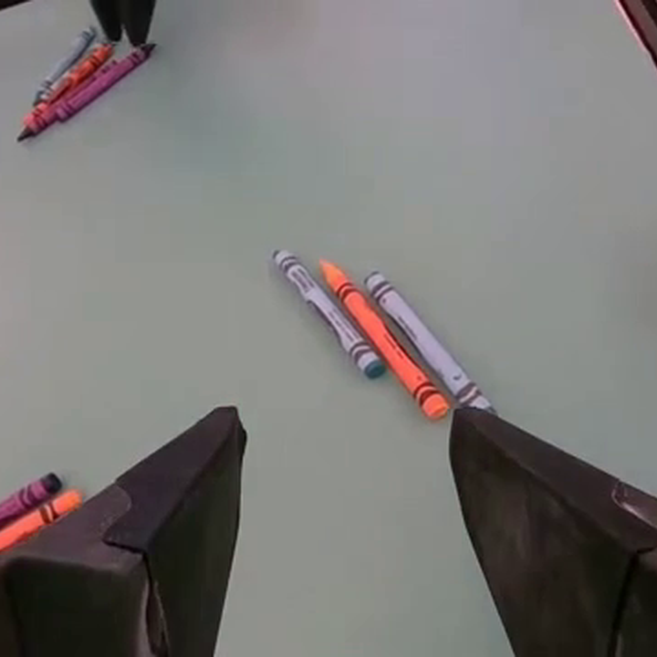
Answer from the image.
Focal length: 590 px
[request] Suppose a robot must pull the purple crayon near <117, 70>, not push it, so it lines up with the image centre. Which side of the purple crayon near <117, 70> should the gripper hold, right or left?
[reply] right
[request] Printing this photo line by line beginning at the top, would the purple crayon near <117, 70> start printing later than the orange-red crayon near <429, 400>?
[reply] no
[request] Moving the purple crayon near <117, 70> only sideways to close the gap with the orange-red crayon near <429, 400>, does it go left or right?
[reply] right
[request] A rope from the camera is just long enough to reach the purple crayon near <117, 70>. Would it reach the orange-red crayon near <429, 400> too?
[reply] yes
